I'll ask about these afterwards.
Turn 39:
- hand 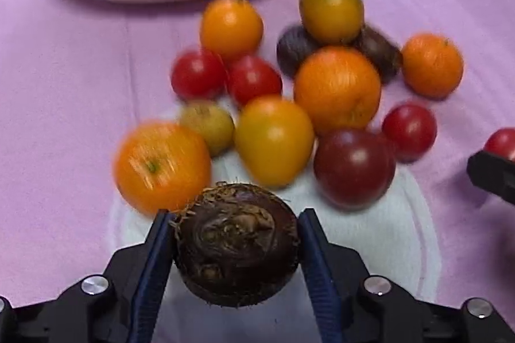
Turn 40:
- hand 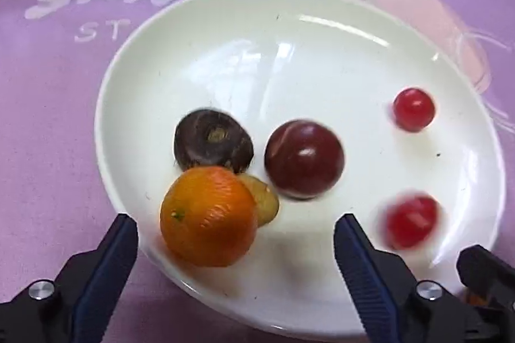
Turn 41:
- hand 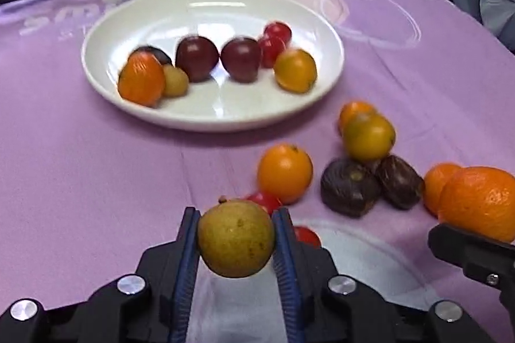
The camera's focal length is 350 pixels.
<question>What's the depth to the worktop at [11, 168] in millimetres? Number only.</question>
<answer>245</answer>
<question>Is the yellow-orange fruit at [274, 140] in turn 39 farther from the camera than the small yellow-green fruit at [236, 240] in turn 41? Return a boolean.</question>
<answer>True</answer>
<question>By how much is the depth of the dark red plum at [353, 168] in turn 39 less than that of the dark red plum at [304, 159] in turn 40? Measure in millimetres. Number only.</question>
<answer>23</answer>
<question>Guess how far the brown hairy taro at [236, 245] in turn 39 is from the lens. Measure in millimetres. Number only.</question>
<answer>102</answer>
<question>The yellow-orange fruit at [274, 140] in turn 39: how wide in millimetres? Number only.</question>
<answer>36</answer>
